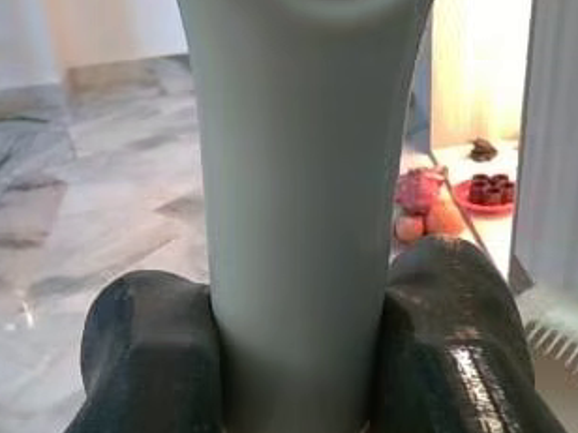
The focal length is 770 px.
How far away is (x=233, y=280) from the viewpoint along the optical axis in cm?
8.3

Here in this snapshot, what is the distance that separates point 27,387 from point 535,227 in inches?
34.85

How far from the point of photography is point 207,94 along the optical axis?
74 millimetres

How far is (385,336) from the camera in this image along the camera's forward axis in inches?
3.38

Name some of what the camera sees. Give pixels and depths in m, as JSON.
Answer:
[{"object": "broom handle", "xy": [291, 102], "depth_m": 0.070}]

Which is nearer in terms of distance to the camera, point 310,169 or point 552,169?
point 310,169

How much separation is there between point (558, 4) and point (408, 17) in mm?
1100

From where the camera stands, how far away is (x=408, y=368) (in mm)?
78

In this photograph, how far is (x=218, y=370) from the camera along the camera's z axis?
0.083m

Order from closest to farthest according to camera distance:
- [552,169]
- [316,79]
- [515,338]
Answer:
[316,79] → [515,338] → [552,169]

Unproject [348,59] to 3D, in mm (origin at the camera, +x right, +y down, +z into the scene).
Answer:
(5, -14, 68)

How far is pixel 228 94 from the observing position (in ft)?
0.236

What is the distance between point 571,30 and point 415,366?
3.479 feet

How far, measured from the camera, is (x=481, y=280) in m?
0.102

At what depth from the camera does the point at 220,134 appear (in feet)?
0.249

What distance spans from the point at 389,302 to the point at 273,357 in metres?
0.015

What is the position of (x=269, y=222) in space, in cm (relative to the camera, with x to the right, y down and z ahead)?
(-0.2, 0.1, 7.7)
